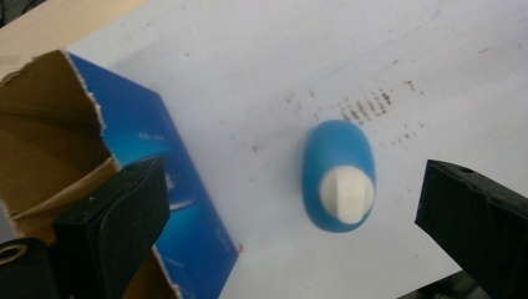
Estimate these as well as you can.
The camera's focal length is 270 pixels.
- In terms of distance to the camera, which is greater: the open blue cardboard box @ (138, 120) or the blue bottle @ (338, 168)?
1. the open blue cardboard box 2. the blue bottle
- 1
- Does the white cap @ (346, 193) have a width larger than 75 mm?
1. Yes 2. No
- 2
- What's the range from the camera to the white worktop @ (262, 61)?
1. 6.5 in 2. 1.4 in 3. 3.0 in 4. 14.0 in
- 4
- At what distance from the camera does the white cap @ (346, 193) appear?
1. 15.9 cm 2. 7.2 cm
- 1
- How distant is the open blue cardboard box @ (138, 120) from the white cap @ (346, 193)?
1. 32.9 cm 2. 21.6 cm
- 2
